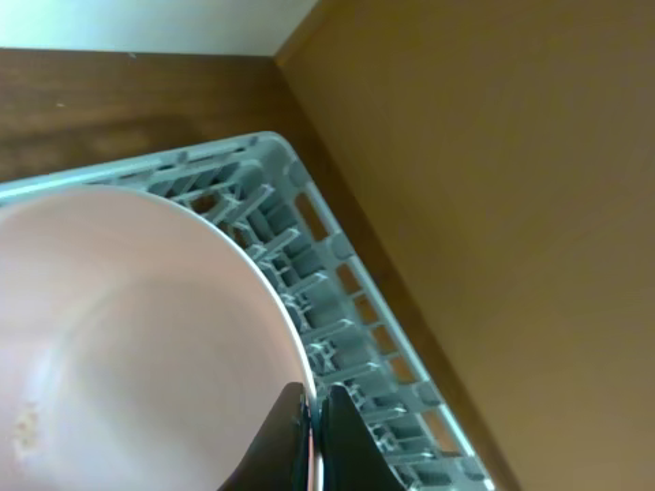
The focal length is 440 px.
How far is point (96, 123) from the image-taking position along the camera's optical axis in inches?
18.30

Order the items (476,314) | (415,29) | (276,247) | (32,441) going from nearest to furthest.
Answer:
(32,441), (276,247), (415,29), (476,314)

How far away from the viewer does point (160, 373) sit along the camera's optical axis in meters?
0.127

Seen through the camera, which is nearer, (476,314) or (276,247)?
(276,247)

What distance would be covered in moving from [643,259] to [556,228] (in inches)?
3.78

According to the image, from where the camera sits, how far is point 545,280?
1.935 feet

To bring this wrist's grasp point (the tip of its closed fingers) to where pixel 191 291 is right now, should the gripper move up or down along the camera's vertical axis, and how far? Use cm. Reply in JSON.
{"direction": "up", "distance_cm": 2.2}

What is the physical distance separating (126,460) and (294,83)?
0.696 meters

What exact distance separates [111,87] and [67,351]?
461mm

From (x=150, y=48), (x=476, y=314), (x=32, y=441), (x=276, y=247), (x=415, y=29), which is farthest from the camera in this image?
(x=476, y=314)

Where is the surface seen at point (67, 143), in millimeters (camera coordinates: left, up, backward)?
(263, 103, -433)

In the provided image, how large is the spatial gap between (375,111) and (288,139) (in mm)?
138

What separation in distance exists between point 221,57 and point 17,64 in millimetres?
283

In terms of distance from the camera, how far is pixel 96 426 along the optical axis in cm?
12.6

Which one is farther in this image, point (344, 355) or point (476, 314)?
point (476, 314)

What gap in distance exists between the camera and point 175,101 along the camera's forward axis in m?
0.552

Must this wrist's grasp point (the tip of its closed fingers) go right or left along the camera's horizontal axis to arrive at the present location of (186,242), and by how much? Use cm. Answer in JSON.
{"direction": "left", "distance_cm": 3.4}

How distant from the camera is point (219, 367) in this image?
123 millimetres

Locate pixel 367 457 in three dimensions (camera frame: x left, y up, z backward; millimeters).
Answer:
(-6, -30, -64)

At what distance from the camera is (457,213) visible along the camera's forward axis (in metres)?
0.634

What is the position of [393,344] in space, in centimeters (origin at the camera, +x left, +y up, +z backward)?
(-7.4, -11.1, -50.2)

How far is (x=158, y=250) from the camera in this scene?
0.120m

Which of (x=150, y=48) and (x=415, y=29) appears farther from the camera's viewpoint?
(x=415, y=29)

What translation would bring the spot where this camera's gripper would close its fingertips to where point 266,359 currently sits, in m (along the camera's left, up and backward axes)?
(0.011, 0.005, -0.021)

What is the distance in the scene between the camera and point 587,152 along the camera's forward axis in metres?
0.522

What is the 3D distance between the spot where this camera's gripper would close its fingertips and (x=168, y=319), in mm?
53

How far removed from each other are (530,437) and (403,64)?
57.1 centimetres
